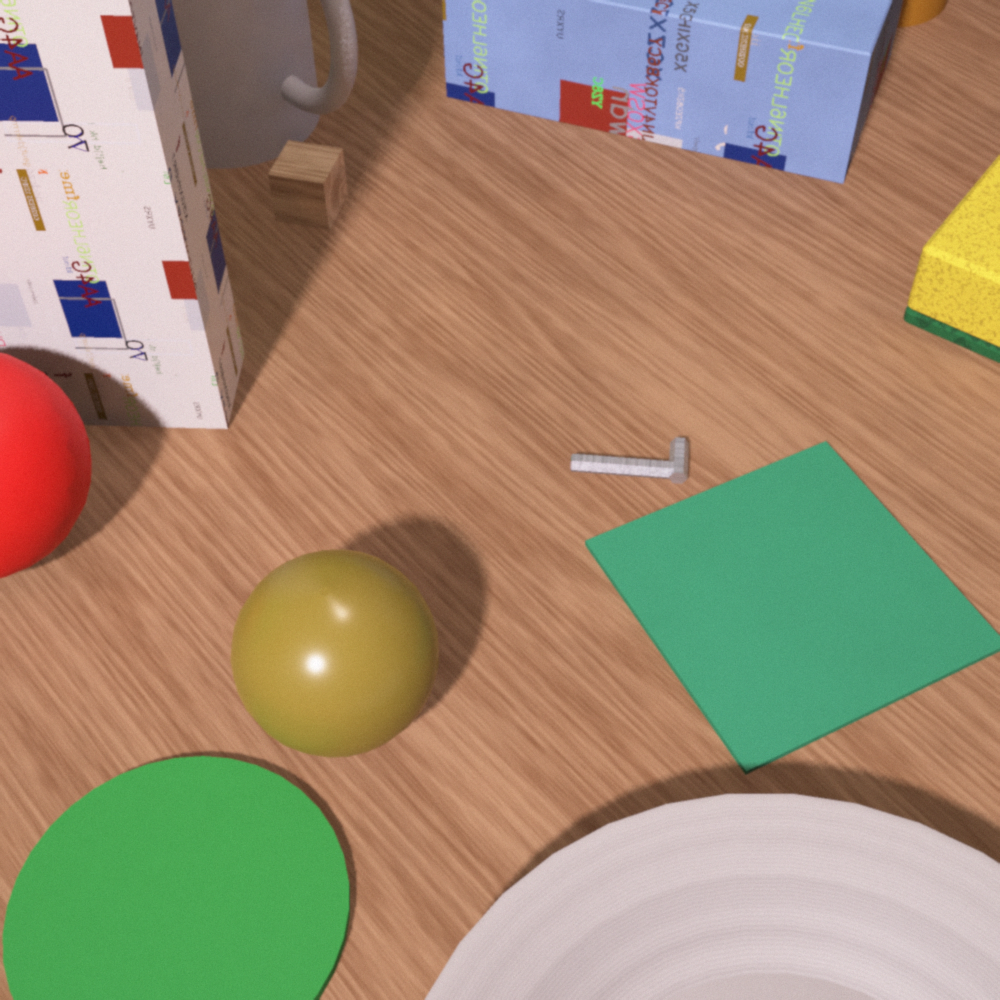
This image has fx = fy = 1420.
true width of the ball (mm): 55
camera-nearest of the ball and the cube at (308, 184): ball
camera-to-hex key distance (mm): 463
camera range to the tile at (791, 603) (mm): 430
